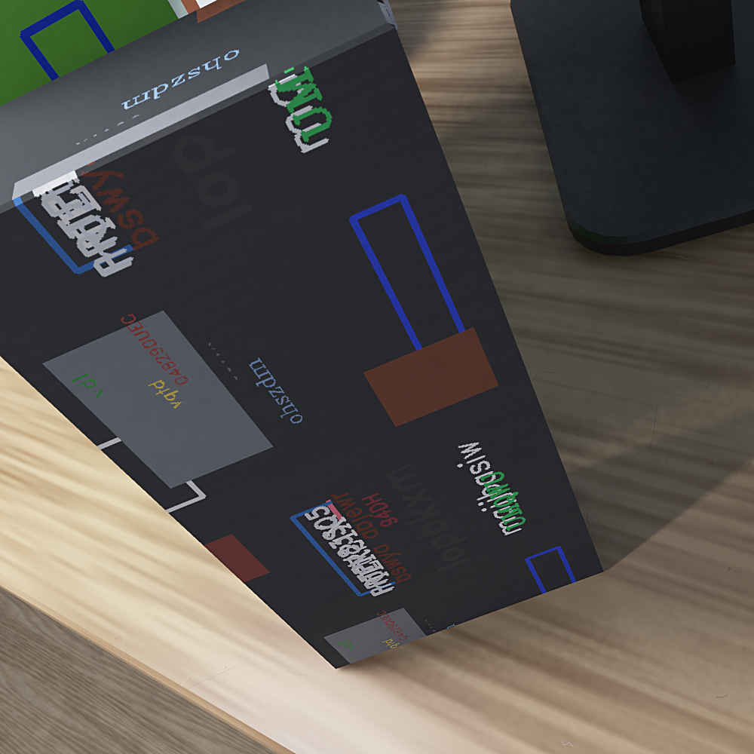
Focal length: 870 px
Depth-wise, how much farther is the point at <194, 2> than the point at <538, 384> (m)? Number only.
0.134
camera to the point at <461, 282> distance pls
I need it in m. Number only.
0.161
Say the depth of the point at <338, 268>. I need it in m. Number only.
0.153
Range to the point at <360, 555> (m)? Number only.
0.219
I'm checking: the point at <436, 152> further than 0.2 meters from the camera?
no
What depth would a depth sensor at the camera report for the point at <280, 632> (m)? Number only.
0.277
